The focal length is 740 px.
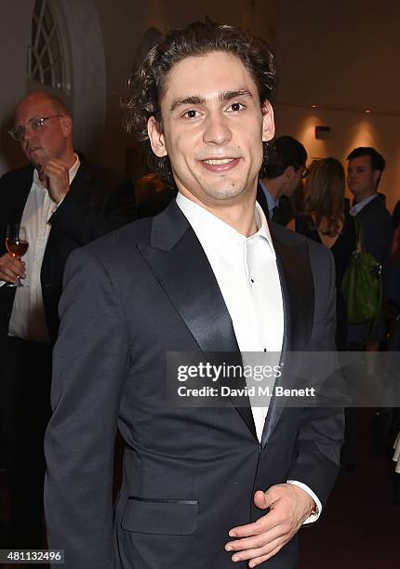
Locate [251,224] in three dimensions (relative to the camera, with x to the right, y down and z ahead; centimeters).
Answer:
(11, -13, 155)

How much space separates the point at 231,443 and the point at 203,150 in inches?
21.9

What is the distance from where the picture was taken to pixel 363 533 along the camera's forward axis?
3656mm

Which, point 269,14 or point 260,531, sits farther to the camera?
point 269,14

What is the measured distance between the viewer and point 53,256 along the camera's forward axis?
2.91 m

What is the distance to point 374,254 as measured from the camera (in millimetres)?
5184

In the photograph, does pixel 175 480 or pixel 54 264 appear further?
pixel 54 264

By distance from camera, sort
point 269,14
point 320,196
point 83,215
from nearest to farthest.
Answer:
point 83,215 < point 320,196 < point 269,14

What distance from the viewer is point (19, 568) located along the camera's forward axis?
2.99 m

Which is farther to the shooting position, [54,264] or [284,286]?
[54,264]

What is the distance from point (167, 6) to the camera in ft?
25.8

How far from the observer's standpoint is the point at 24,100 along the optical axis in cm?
321

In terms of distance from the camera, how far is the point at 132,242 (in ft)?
4.66

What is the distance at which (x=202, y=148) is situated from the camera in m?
1.43

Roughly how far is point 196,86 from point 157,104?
0.14 meters

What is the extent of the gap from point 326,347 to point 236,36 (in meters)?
0.68

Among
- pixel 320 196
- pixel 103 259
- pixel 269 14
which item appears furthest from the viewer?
pixel 269 14

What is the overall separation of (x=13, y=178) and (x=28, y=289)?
54 cm

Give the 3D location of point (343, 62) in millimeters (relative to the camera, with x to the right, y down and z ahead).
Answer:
(2639, -4074, 13633)

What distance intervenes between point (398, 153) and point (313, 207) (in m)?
10.5

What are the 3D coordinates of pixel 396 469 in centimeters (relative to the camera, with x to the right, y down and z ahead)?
(77, 72, 289)

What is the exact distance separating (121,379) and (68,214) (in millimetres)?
1623

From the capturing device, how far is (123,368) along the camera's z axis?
1.34 meters
